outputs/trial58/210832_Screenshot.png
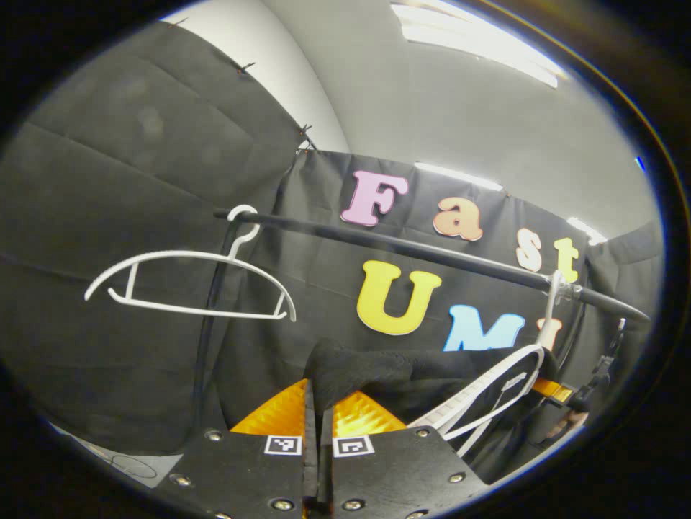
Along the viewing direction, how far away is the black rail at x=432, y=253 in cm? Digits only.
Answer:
23.0
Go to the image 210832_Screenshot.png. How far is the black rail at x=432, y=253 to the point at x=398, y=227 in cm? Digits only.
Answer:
86.6
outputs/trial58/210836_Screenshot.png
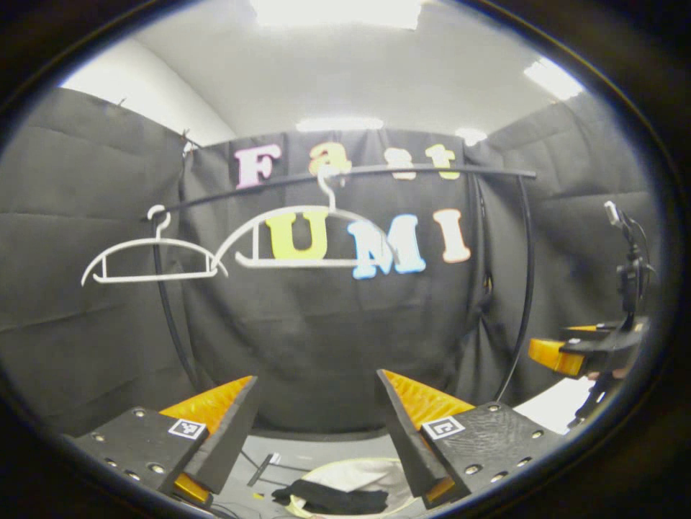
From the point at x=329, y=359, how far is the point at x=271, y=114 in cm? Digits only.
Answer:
343.5
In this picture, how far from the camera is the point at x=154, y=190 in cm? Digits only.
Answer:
85.1
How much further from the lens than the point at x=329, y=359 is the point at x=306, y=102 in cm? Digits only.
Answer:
132.9
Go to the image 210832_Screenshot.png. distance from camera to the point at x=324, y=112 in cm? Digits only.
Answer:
228.1
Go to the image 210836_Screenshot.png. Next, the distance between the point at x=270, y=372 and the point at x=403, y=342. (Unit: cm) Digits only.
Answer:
70.0
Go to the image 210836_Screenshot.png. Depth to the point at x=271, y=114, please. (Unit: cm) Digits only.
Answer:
255.7
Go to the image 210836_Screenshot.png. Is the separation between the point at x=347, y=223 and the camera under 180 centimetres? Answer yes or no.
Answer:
yes
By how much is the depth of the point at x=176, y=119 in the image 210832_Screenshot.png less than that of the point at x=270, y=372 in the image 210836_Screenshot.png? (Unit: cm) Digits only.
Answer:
49.4
